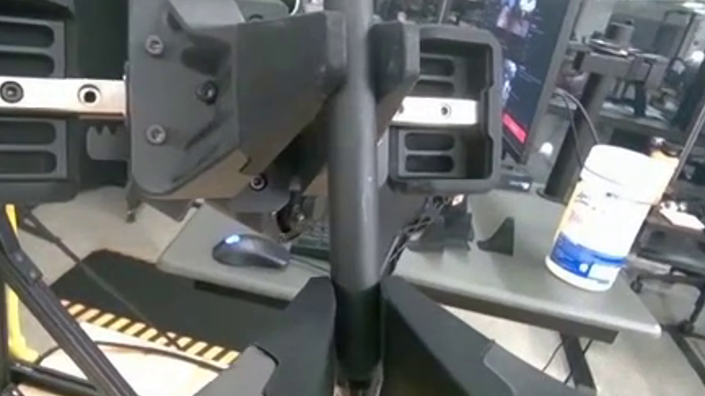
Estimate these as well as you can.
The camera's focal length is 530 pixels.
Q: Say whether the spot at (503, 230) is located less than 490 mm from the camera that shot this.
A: No.
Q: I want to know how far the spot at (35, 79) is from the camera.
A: 14.9 cm.
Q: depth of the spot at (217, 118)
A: 13.3 cm.
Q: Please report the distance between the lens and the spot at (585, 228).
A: 85.9 cm.
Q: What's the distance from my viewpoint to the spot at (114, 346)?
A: 71.8 cm.
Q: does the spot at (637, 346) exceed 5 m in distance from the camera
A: No.
